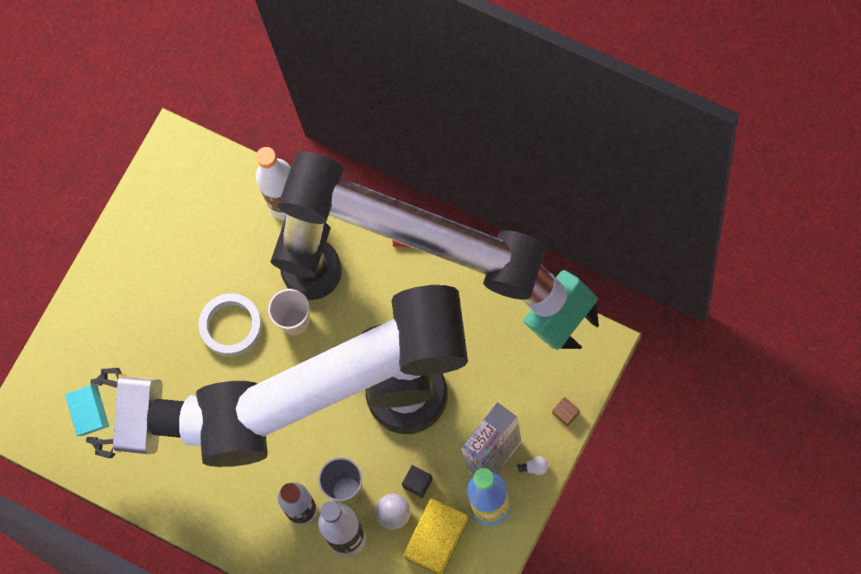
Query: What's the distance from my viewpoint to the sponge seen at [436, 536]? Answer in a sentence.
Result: The depth is 11.5 ft.
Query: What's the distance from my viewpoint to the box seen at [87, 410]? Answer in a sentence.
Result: The depth is 11.3 ft.
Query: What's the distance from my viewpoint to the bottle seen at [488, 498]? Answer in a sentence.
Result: The depth is 11.1 ft.
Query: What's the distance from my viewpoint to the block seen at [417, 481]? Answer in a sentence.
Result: The depth is 11.6 ft.
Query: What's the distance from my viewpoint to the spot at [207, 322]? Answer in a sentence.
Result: The depth is 12.0 ft.
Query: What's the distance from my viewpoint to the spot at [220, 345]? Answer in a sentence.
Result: The depth is 11.9 ft.
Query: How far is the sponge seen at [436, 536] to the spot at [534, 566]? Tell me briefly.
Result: Looks like 3.0 ft.
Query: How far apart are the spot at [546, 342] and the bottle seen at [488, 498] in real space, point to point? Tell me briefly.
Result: Estimated: 0.9 ft.
